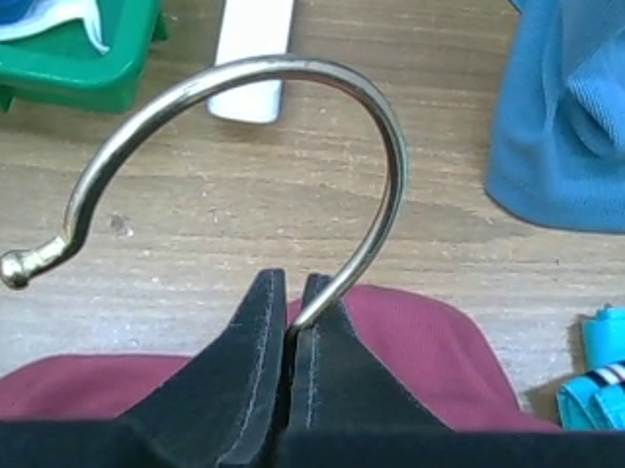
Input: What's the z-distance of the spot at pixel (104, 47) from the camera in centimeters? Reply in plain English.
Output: About 34.0 cm from the camera.
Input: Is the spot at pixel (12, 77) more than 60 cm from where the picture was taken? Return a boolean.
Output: false
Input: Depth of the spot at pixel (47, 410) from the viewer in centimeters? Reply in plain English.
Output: That's 29.0 cm.
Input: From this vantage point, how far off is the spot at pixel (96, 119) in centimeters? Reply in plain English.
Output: The camera is 34.0 cm from the spot at pixel (96, 119).
